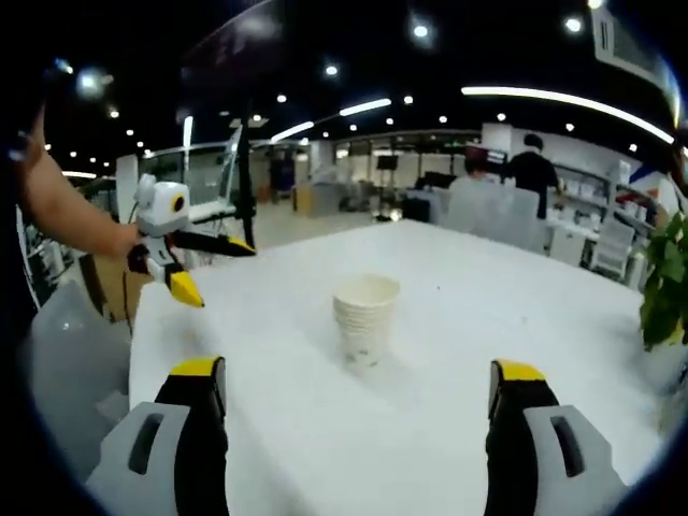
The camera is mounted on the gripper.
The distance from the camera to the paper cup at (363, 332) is 9.2 in.
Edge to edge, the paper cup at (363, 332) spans 2.5 in.
